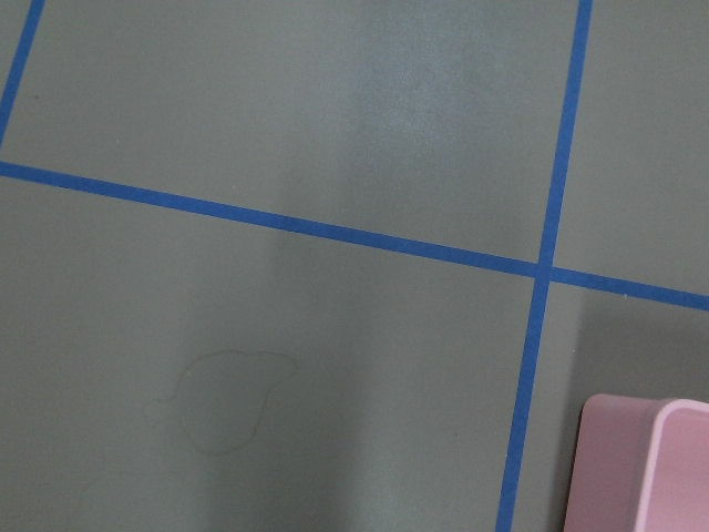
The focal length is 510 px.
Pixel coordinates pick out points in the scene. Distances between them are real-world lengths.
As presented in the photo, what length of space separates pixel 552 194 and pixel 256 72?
22.8cm

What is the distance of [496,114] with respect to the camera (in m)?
0.365

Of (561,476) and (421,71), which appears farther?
(421,71)

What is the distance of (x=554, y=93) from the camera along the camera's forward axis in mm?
366

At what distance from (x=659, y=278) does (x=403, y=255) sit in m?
0.175

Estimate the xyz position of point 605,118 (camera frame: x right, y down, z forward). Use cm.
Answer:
(17.7, -10.4, 36.4)

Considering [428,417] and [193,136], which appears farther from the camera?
[193,136]

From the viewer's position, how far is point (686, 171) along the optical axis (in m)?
0.358

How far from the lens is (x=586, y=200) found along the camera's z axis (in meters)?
0.357

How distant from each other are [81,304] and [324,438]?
19.0 cm

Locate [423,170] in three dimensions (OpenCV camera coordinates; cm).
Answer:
(4.8, -6.6, 36.1)

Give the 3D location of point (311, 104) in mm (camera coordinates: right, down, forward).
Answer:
(-32, -115, 368)

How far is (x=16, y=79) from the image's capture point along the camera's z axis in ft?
1.230

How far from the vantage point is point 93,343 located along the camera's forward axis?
35.0 cm

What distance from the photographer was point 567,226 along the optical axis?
355mm

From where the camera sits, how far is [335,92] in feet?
1.211

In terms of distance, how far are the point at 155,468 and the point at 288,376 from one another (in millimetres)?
106

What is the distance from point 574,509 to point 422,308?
0.509 ft

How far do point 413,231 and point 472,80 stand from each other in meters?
0.118

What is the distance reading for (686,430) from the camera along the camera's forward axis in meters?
0.334
